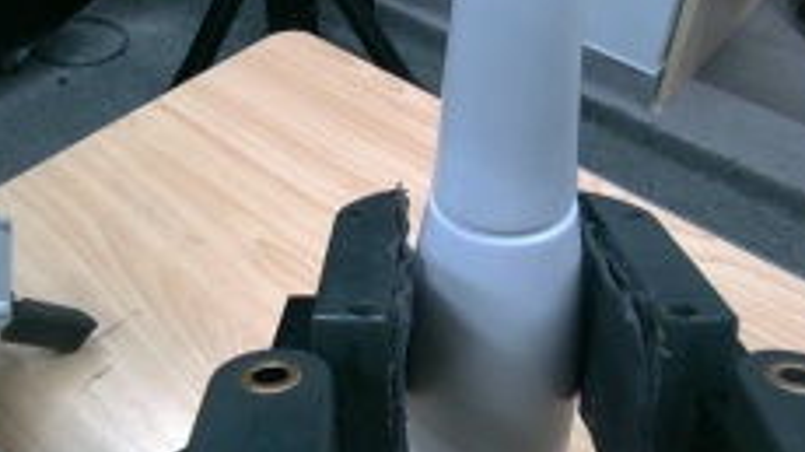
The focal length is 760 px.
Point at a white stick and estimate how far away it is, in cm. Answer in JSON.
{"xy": [491, 362], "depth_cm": 9.0}
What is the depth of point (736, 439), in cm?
6.8
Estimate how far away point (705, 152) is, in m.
1.423
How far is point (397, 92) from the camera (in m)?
0.562
